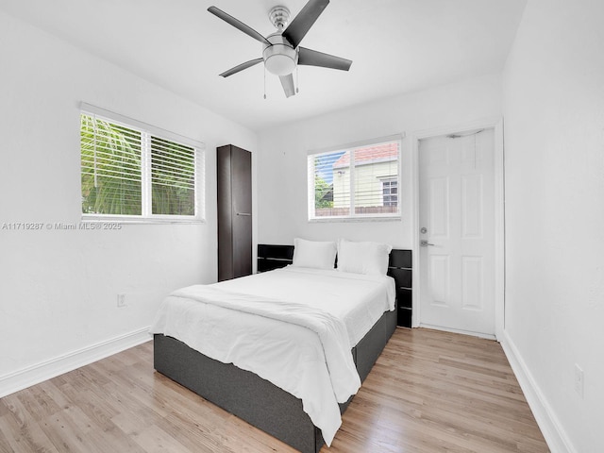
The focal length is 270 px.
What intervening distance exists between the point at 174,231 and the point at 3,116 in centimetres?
160

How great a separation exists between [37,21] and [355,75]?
2589 mm

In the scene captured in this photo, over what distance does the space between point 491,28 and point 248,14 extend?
6.06 feet

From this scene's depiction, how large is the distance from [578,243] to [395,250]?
1.94 metres

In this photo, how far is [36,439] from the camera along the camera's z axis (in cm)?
149

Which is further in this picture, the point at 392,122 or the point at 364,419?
the point at 392,122

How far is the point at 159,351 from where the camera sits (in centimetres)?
210

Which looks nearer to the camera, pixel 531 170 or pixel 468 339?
pixel 531 170

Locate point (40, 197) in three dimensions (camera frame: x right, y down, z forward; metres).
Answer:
(-2.01, -0.22, 2.09)

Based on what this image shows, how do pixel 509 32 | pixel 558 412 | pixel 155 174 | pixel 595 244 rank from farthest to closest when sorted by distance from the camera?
pixel 155 174 → pixel 509 32 → pixel 558 412 → pixel 595 244

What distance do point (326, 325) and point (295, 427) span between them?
520 mm

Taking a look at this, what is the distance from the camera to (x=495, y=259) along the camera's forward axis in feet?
8.88

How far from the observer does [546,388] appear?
152cm

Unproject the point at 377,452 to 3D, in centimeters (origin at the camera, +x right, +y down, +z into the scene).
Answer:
(38, 114, 137)

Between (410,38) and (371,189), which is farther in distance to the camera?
(371,189)

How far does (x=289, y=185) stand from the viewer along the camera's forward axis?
3979mm

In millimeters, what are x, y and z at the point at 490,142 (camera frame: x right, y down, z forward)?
(1928, -855, 2783)

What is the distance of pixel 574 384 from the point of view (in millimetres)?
1211

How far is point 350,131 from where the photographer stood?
3494 mm

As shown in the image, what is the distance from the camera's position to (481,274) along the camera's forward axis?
282 cm

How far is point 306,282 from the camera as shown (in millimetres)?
2639

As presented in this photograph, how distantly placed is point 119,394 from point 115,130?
230cm

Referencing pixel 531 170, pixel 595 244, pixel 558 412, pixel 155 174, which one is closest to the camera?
pixel 595 244
